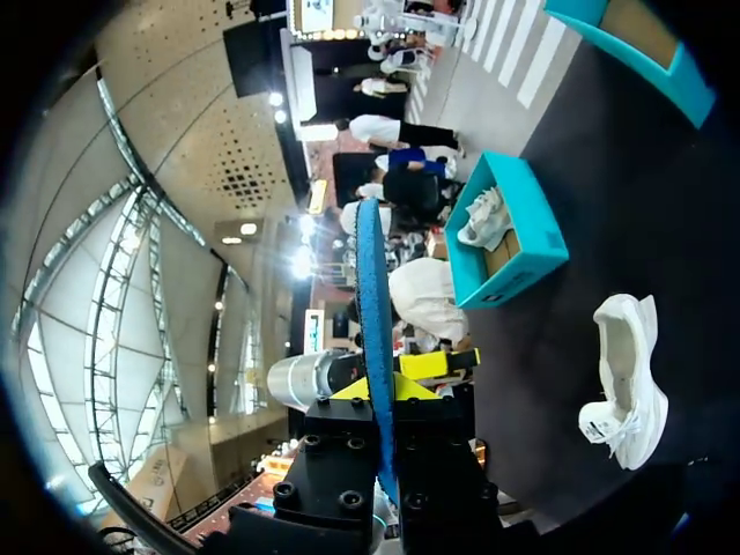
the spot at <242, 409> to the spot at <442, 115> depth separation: 179 cm
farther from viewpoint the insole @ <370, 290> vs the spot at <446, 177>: the spot at <446, 177>
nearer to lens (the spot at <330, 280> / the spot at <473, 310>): the spot at <473, 310>
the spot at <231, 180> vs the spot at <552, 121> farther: the spot at <231, 180>
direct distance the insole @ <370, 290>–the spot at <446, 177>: 338 cm
